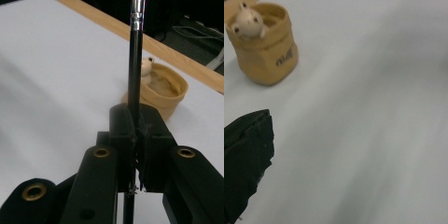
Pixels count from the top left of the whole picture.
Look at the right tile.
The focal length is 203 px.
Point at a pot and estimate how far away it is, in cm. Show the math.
Position in the image: (265, 51)
Edges: (235, 50), (292, 34)
Apparent size = √((292 − 235)² + (50 − 34)²) = 59 px
Actual size ≈ 7.3 cm
Distance from the camera = focal length × actual size ÷ apparent size = 203 × 7.3 ÷ 59 = 25.1 cm
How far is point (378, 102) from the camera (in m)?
0.273
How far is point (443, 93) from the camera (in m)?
0.283
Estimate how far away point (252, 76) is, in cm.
27.3
